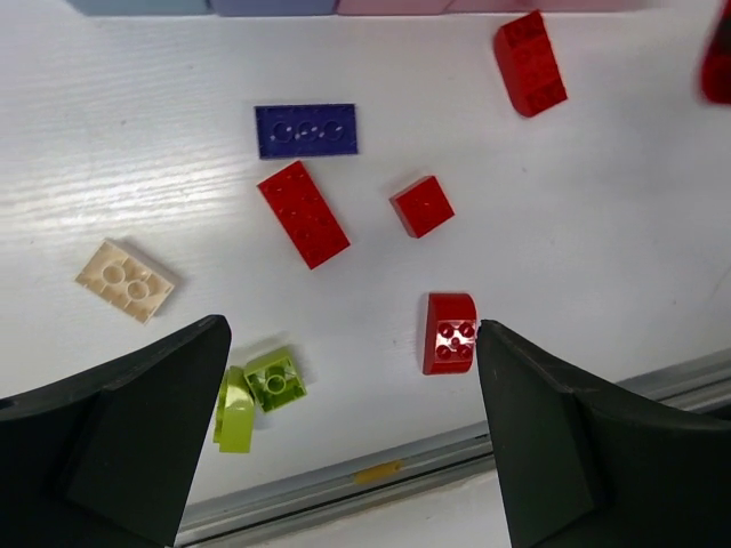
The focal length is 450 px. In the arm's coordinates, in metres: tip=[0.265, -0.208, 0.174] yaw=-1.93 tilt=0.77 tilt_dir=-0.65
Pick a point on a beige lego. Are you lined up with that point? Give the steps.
Beige lego: at (127, 280)
Where the gripper would land if lowered vertically: (295, 266)
Offset right in the image ≈ -0.101 m
Offset up in the image ≈ -0.003 m
Image right, in the arm's axes = (cos(yaw), sin(yaw)) = (cos(-1.93), sin(-1.93)) = (-0.352, -0.936)
Image up, in the arm's axes = (-sin(yaw), cos(yaw)) = (0.936, -0.352)
Move = offset right × image right + offset up × image up = -0.101 × (-0.352, -0.936) + (-0.003) × (0.936, -0.352) = (0.033, 0.096) m
Target = tip + move = (0.265, -0.208) + (0.033, 0.096) = (0.298, -0.112) m
Distance to move = √(0.033² + 0.096²) = 0.102 m
Lined up (within 0.02 m)? 0.102 ≥ 0.02, so no
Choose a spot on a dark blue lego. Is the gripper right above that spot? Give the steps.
Dark blue lego: at (306, 129)
Where the gripper would land if lowered vertically: (295, 266)
Offset right in the image ≈ 0.008 m
Offset up in the image ≈ 0.090 m
Image right, in the arm's axes = (cos(yaw), sin(yaw)) = (cos(-1.93), sin(-1.93)) = (-0.352, -0.936)
Image up, in the arm's axes = (-sin(yaw), cos(yaw)) = (0.936, -0.352)
Move = offset right × image right + offset up × image up = 0.008 × (-0.352, -0.936) + 0.090 × (0.936, -0.352) = (0.081, -0.039) m
Target = tip + move = (0.265, -0.208) + (0.081, -0.039) = (0.346, -0.247) m
Distance to move = √(0.081² + (-0.039)²) = 0.090 m
Lined up (within 0.02 m)? 0.090 ≥ 0.02, so no
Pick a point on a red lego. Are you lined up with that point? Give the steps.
Red lego: at (451, 333)
Where the gripper would land if lowered vertically: (295, 266)
Offset right in the image ≈ 0.109 m
Offset up in the image ≈ -0.050 m
Image right, in the arm's axes = (cos(yaw), sin(yaw)) = (cos(-1.93), sin(-1.93)) = (-0.352, -0.936)
Image up, in the arm's axes = (-sin(yaw), cos(yaw)) = (0.936, -0.352)
Move = offset right × image right + offset up × image up = 0.109 × (-0.352, -0.936) + (-0.050) × (0.936, -0.352) = (-0.085, -0.084) m
Target = tip + move = (0.265, -0.208) + (-0.085, -0.084) = (0.180, -0.292) m
Distance to move = √((-0.085)² + (-0.084)²) = 0.120 m
Lined up (within 0.02 m)? 0.120 ≥ 0.02, so no
